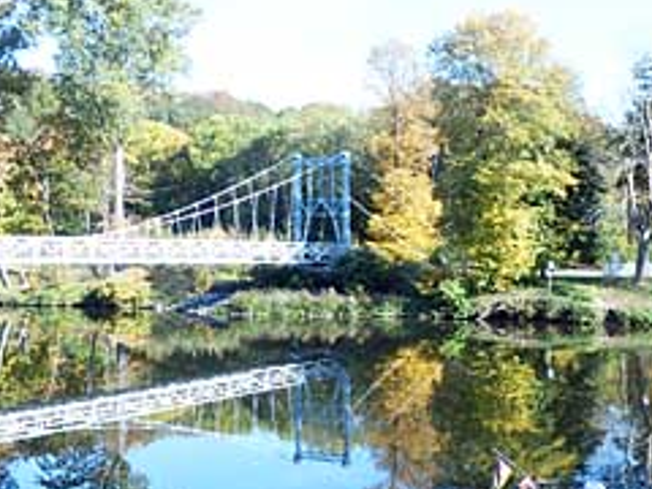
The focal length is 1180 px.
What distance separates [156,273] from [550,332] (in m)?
26.2

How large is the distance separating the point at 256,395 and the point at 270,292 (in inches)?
991

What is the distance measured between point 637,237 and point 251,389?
28.0m

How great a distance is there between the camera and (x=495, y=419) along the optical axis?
30898 mm

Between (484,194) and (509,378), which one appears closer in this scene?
(509,378)

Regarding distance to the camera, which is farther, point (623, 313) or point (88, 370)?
point (623, 313)

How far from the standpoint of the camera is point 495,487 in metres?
23.8

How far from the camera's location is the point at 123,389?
3770cm

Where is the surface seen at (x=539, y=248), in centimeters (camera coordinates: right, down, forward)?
(1014, 20, 5550)

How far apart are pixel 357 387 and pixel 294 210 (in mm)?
31479

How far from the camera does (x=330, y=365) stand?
43.0 meters

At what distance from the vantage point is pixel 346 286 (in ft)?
202

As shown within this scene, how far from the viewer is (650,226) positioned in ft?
184

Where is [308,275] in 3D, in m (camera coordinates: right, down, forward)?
(-0.89, 1.69, 63.14)

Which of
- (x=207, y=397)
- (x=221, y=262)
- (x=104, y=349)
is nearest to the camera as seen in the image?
(x=207, y=397)

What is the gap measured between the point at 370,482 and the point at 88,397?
13.3 metres

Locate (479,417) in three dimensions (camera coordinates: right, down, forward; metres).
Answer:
(4.13, 4.63, 31.32)

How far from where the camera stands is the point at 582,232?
191ft

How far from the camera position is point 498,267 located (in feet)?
177

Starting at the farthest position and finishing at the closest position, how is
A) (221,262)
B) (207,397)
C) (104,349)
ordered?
1. (221,262)
2. (104,349)
3. (207,397)

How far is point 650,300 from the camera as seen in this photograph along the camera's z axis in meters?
52.6

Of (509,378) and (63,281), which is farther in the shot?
(63,281)

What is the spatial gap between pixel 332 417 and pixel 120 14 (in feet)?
109
